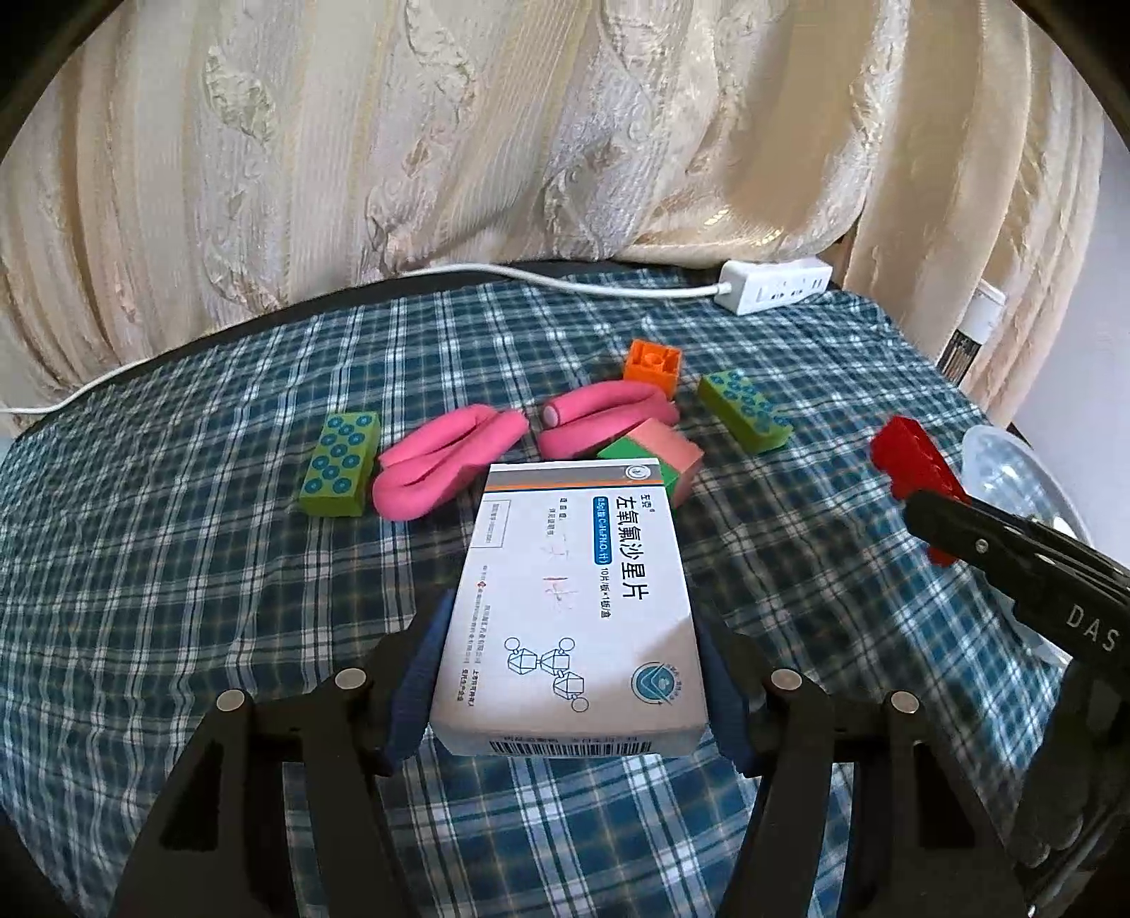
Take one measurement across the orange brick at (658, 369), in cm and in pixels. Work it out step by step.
Physical size ≈ 3.3 cm
Edge pixels: (625, 362), (678, 374)
Apparent size = √((678 − 625)² + (374 − 362)²) = 54 px
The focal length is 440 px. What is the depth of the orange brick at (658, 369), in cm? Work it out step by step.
Distance from the camera = focal length × physical size ÷ apparent size = 440 × 3.3 ÷ 54 = 26.9 cm
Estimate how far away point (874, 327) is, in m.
0.391
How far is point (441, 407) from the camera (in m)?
0.244
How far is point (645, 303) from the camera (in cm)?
34.8
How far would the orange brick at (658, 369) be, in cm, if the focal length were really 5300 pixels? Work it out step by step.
Distance from the camera = focal length × physical size ÷ apparent size = 5300 × 3.3 ÷ 54 = 323.9 cm
